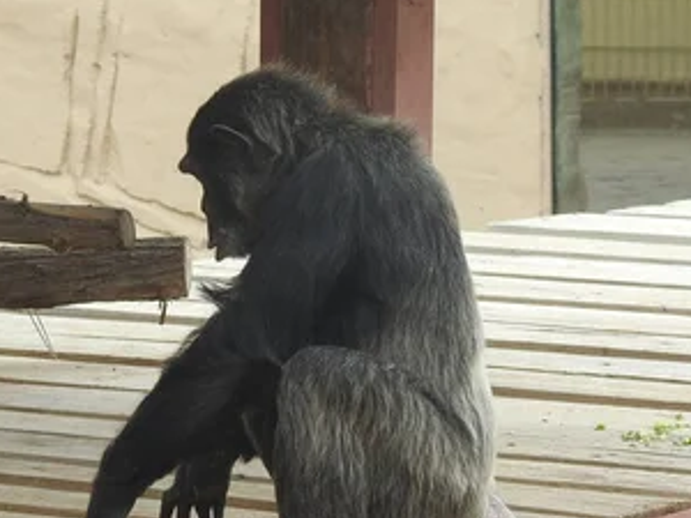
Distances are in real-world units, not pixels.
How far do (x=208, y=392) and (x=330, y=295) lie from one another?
289 mm

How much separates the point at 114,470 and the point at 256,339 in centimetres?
30

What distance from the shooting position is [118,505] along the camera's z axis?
8199 millimetres

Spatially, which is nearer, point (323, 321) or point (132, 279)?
point (323, 321)

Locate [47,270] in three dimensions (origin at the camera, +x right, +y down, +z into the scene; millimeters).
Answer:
(-640, 25, 12127)

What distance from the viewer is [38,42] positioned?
72.2ft

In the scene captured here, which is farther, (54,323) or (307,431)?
(54,323)

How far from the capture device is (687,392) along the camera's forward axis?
1198cm

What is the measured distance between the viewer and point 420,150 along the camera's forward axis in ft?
28.8

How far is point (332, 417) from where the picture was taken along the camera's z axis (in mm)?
8166

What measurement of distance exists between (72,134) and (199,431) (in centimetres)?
1391

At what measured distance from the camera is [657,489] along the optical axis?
31.8 ft

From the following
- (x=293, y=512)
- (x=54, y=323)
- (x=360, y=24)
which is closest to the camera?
(x=293, y=512)

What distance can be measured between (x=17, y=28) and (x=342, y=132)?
13.3 m

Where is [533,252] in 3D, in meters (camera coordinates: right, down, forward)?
(0.56, -0.02, 16.73)

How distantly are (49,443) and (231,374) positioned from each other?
253 centimetres

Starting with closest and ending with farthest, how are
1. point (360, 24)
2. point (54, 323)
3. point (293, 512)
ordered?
point (293, 512) < point (360, 24) < point (54, 323)

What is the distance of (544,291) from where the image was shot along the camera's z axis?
15125 millimetres

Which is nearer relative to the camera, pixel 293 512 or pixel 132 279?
pixel 293 512

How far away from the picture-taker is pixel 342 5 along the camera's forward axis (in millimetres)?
11129

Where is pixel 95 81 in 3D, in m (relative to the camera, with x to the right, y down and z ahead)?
(-0.98, -0.70, 22.15)

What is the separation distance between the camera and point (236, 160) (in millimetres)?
8882

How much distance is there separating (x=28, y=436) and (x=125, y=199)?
11404 millimetres
